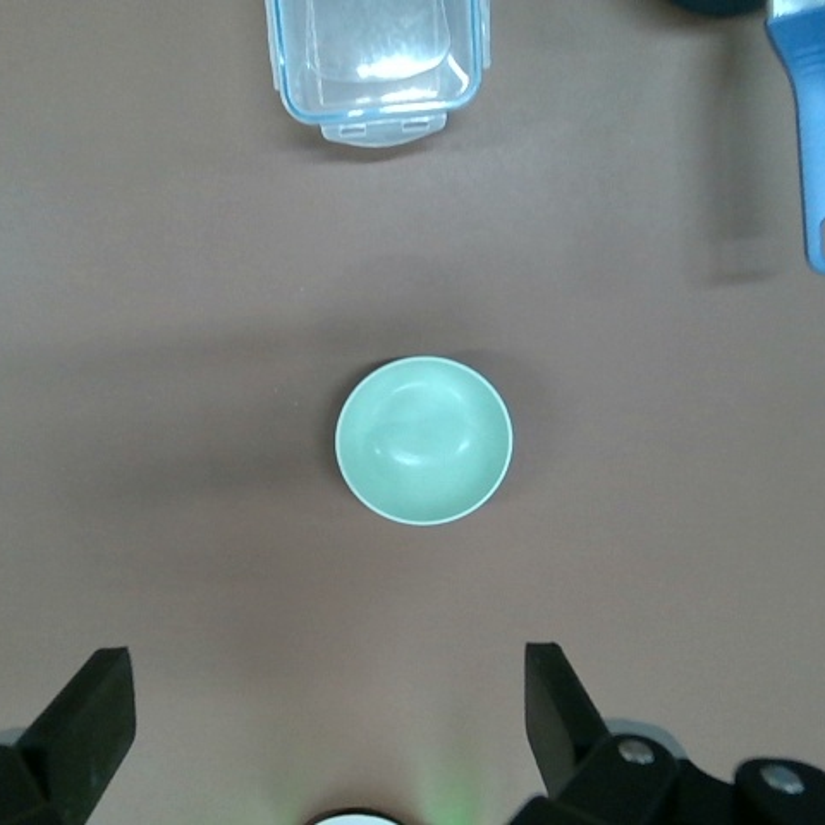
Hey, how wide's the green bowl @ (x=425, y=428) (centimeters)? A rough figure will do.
The green bowl @ (x=425, y=428): about 14 cm.
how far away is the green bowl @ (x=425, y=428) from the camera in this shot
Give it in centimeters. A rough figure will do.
55 cm or so.
